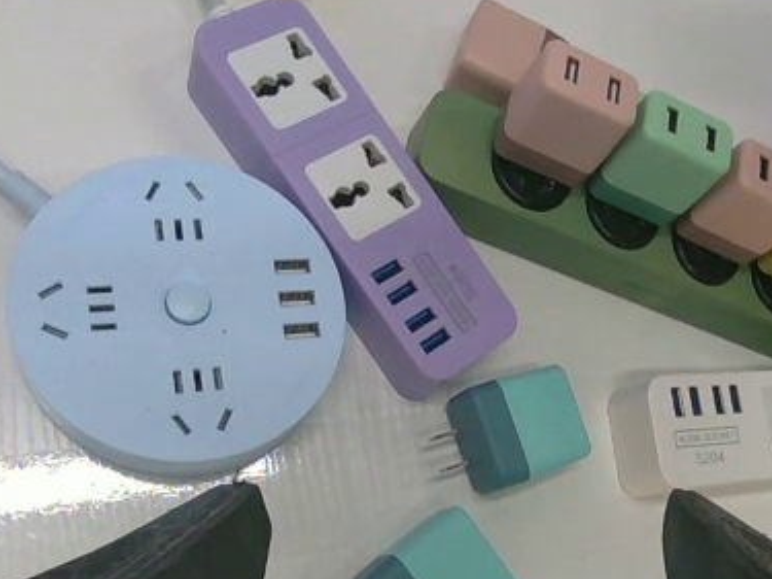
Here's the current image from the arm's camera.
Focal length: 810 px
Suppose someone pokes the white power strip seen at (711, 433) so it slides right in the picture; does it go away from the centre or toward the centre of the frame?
away from the centre

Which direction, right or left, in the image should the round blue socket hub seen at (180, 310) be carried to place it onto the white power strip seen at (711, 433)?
right

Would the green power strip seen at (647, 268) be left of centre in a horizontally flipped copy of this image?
yes

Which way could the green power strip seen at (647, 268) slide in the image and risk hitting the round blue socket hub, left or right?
left

